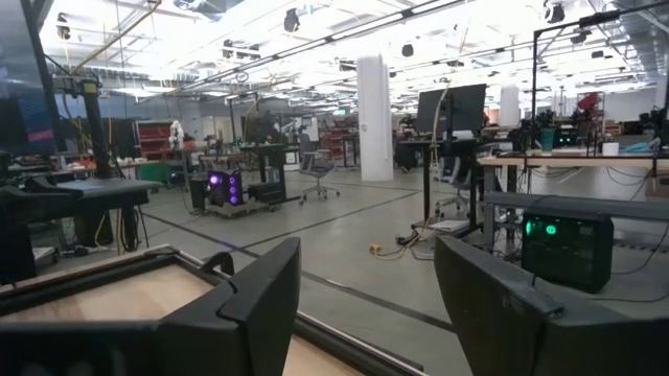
1. Please determine how far apart the point at column 617, row 208 and the point at column 551, row 219 are.
[A] 0.8m [B] 0.4m
[B]
2. How far is the point at column 209, row 214 located from the point at column 230, row 182?
[A] 0.3m [B] 0.6m [C] 1.2m
[B]
3. Depth of the point at column 136, row 150 minus depth of the point at column 617, row 208?
[A] 0.8m [B] 0.4m [C] 1.6m [D] 3.0m
[D]
4. The point at column 230, row 182 — depth?
[A] 2.5m [B] 8.0m [C] 1.4m [D] 4.5m
[D]
